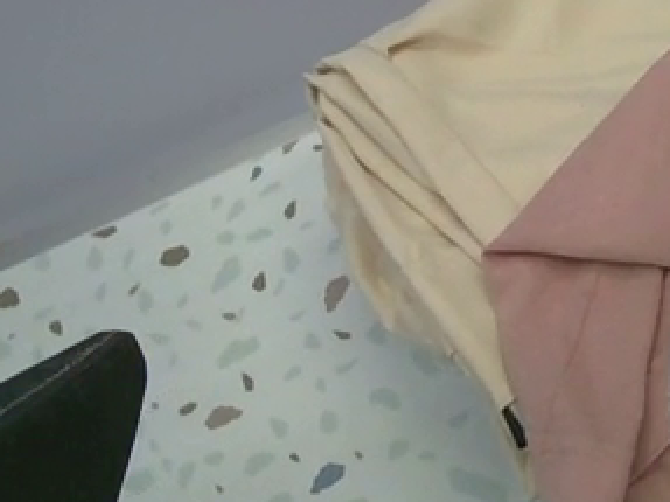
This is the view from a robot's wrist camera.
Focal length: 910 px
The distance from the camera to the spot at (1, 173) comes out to 59.5 cm.
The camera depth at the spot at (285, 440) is 47.7 cm.
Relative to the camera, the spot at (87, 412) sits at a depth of 13.2 cm.
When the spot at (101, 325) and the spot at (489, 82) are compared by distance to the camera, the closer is the spot at (489, 82).
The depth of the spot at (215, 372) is 51.2 cm.
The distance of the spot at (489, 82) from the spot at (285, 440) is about 21.5 cm.
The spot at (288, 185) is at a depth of 55.6 cm.
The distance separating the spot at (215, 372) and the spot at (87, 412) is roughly 38.3 cm.
